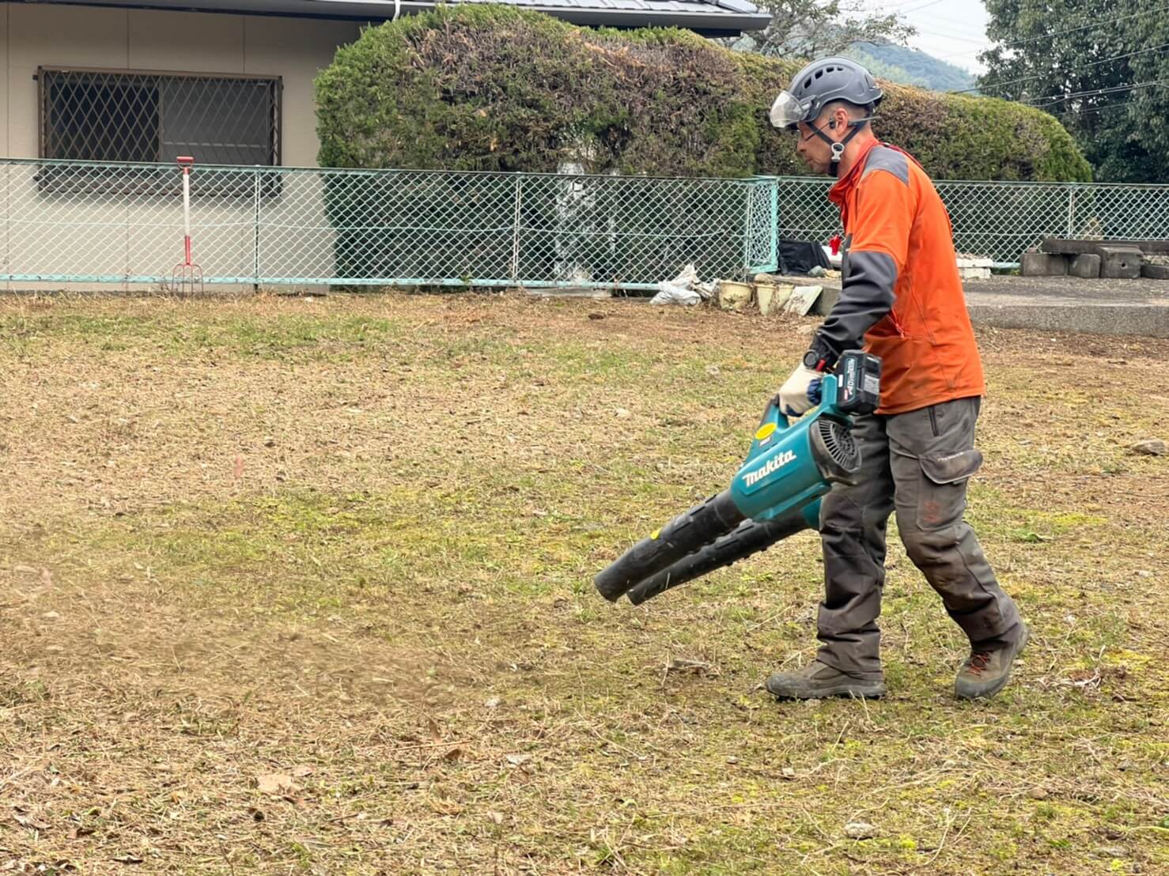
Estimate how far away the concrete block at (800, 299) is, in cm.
1332.0
